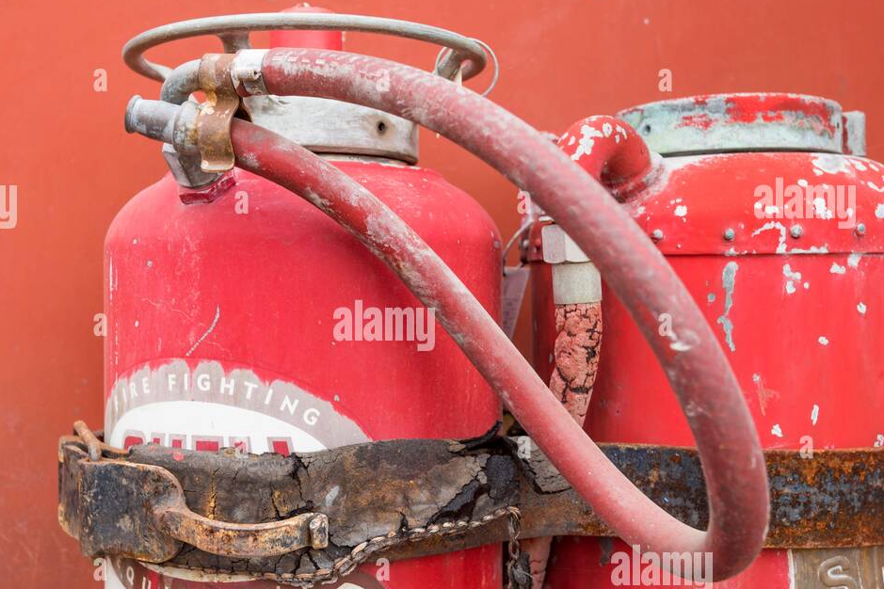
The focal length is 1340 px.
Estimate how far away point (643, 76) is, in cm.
79.7
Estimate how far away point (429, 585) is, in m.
0.597
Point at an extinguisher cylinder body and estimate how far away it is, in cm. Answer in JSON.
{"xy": [808, 392], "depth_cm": 62.0}
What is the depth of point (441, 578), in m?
0.601
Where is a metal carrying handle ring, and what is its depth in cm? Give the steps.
Pixel: (242, 24)
Edges: (136, 36), (489, 50)
Size in pixels = √((489 - 136)² + (50 - 36)²) = 353 px
Real size ≈ 15.3 cm
Distance from the camera = focal length × real size / size in pixels = 1340 × 15.3 / 353 = 58.1 cm
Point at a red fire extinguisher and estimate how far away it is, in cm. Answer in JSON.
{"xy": [345, 374], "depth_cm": 58.0}
